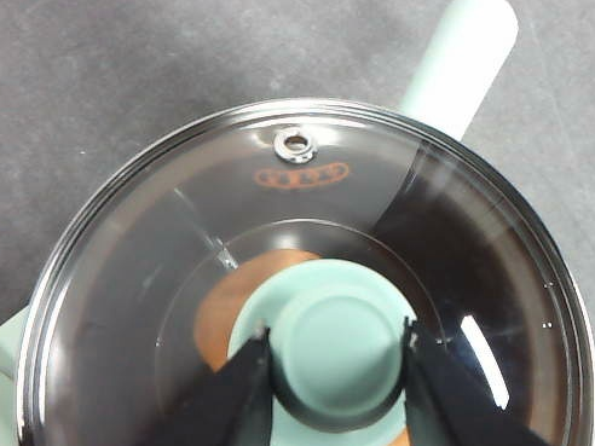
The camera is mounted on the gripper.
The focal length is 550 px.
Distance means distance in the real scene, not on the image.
the point at [213, 430] → the point at [84, 427] length: 3.6 inches.
distance between the point at [572, 376] and the point at [579, 238]: 7.3 inches.
the point at [69, 235] range from camera: 6.3 inches.
Euclidean distance the point at [6, 342] to the point at [225, 221]: 4.7 inches.
the point at [6, 342] z distance from camera: 9.3 inches.
the point at [84, 427] or the point at [213, 430] nearer camera: The point at [213, 430].
